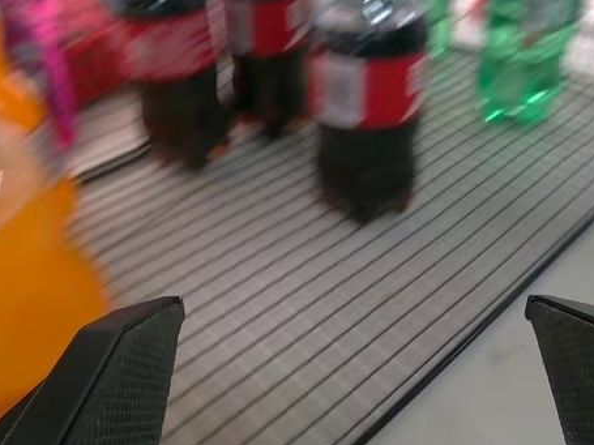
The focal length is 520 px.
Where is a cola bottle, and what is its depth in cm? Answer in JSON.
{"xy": [158, 0], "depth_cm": 26.9}
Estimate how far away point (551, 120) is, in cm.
37.7
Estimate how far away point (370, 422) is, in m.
0.207
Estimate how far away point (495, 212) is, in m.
0.300
